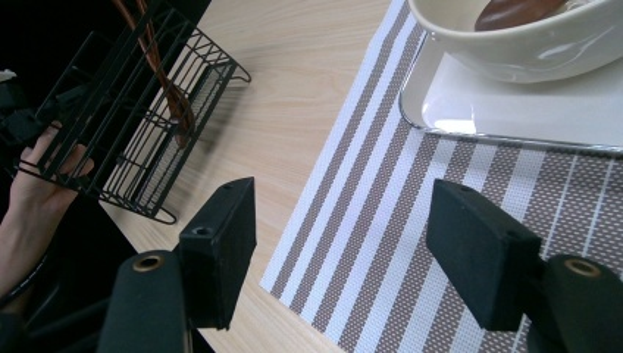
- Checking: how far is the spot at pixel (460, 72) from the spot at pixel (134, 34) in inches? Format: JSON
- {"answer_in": 11.4}
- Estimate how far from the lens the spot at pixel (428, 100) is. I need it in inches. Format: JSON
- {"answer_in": 8.5}
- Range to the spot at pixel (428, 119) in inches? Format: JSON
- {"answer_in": 8.3}
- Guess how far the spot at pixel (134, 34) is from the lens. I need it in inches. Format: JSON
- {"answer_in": 11.9}
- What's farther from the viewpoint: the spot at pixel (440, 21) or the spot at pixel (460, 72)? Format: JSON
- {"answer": "spot at pixel (460, 72)"}
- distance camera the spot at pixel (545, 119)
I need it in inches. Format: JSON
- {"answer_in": 6.5}
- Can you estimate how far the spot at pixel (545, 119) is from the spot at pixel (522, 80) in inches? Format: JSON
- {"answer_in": 1.1}
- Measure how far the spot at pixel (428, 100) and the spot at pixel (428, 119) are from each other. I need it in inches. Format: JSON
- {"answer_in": 0.6}
